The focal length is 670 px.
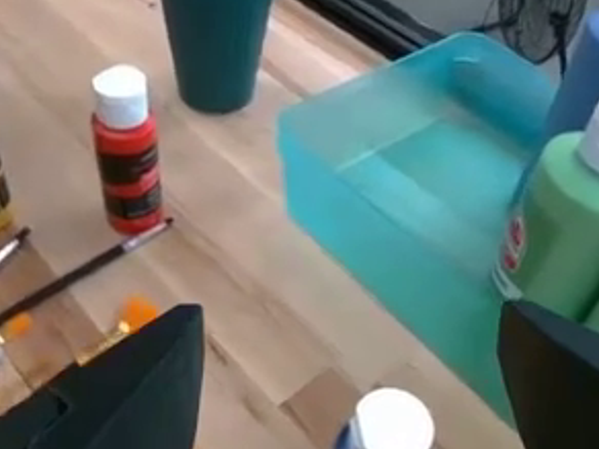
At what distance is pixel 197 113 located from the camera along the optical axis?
1.573ft

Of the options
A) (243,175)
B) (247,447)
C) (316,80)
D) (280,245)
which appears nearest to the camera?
(247,447)

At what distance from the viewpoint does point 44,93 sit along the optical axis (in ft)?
1.573

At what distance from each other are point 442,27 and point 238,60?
1966 mm

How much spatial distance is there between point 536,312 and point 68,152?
0.392m

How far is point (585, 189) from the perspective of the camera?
0.824 feet

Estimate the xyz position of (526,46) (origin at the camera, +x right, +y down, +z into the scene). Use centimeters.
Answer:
(67.8, -53.4, 197.2)

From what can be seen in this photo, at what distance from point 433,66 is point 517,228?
203mm

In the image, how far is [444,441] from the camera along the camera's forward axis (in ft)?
1.067

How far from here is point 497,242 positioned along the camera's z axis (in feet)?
1.372

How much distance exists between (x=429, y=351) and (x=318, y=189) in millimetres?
107

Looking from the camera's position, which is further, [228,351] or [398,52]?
[398,52]

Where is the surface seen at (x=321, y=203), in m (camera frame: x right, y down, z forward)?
(0.012, -0.012, 0.378)

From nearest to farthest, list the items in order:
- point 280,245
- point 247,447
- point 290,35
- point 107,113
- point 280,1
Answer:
point 247,447 < point 107,113 < point 280,245 < point 290,35 < point 280,1

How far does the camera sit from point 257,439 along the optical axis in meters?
0.317

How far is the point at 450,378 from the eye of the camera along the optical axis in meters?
0.350

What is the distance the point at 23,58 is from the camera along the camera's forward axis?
504mm

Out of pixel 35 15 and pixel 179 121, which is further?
pixel 35 15

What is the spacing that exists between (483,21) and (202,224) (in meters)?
2.149

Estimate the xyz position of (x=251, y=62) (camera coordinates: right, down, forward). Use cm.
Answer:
(-3.3, -11.2, 45.8)

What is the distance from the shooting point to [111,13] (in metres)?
0.562

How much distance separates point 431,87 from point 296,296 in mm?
191

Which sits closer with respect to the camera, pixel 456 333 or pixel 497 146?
pixel 456 333
